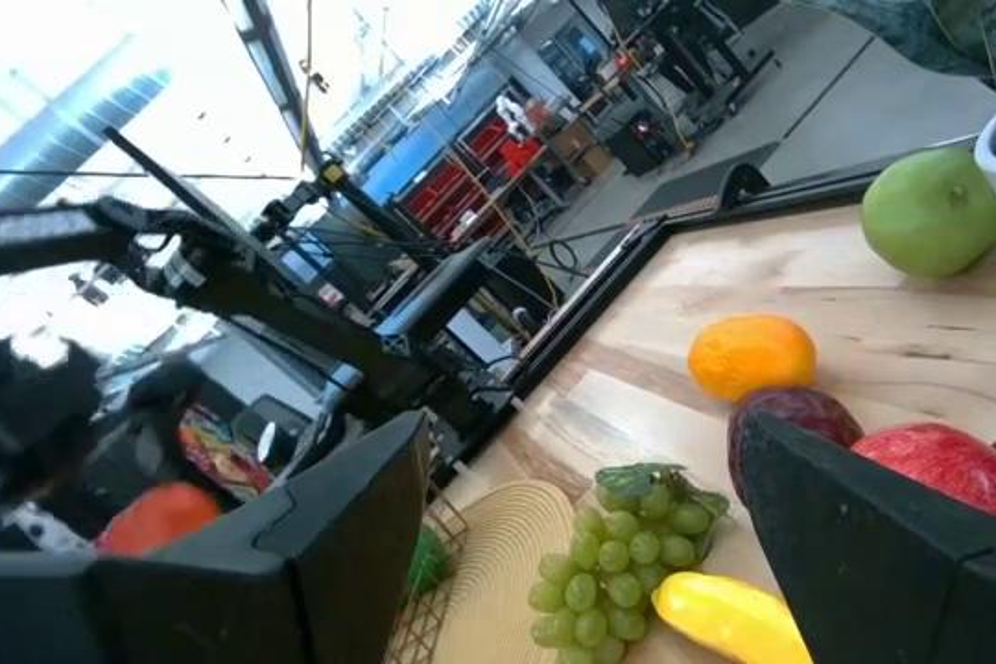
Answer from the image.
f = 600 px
Taking image rows numbered from the bottom, is the row of the yellow banana near (736, 618) minus the row of the red apple near (928, 452) positive or negative?
negative
If a cover slid in from the right edge of the image, would the yellow banana near (736, 618) be hidden after or before the green apple near (934, 209)?
after
The red apple near (928, 452) would linger in the frame longest under a pan in which direction, right or left?
right
From the viewpoint of someone looking back toward the camera, is the green apple near (934, 209) right of the yellow banana near (736, 618)?
no
Cropping slivers off the image's upper edge, which object is lost sooner, the red apple near (928, 452) or the yellow banana near (736, 618)?
the red apple
